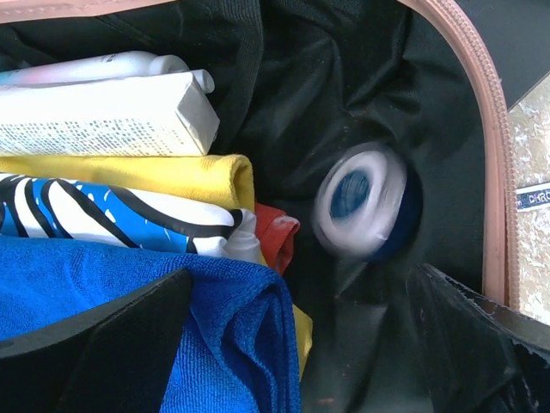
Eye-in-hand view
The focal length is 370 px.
1. Could you estimate how far the blue cloth at (28, 281) is from the camera?
The depth is 184mm.
2. What's the end-to-end length of the blue label?
It's about 32mm long.
